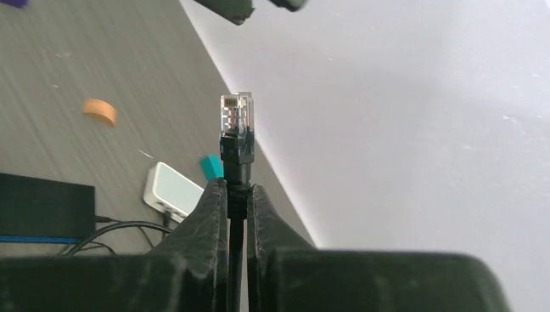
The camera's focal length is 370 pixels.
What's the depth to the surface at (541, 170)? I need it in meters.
0.694 m
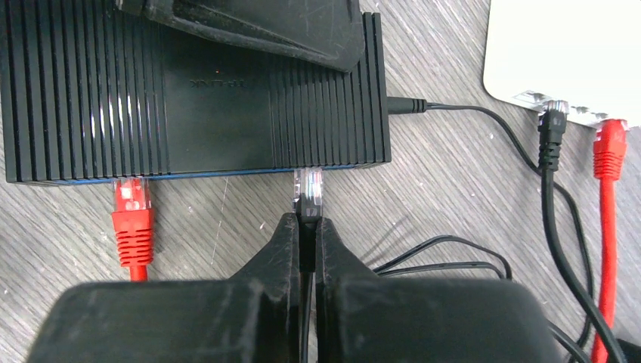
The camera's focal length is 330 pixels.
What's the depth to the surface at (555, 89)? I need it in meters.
0.165 m
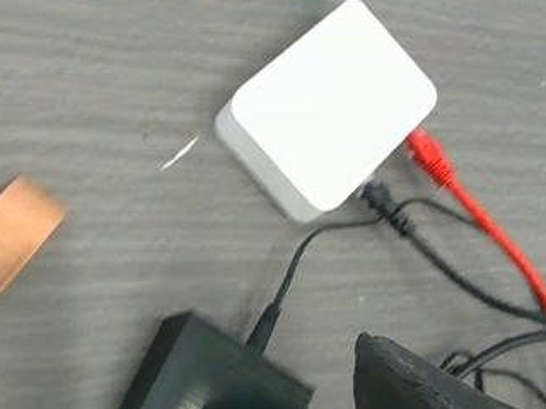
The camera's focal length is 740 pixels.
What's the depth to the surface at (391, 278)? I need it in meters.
0.379 m
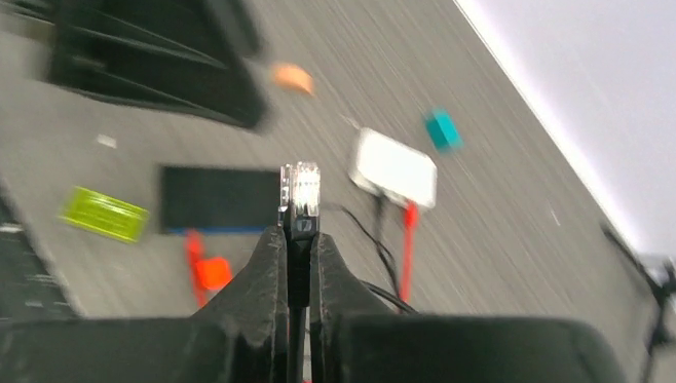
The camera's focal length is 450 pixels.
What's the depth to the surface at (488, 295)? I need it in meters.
0.589 m
